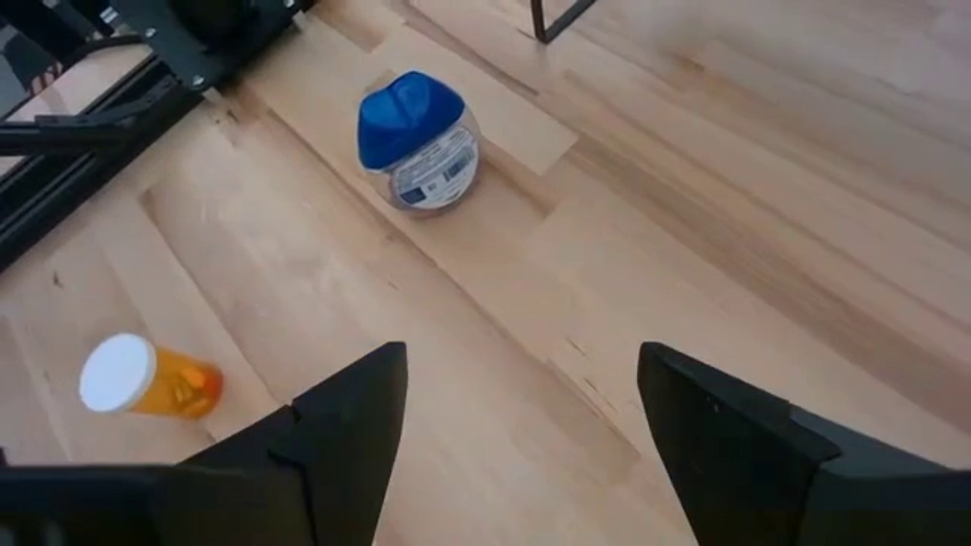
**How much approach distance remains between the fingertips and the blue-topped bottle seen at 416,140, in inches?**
7.5 inches

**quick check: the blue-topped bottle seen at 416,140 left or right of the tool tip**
Left

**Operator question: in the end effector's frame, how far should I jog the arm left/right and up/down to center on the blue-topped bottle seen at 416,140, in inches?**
1.9 inches left; 1.2 inches up

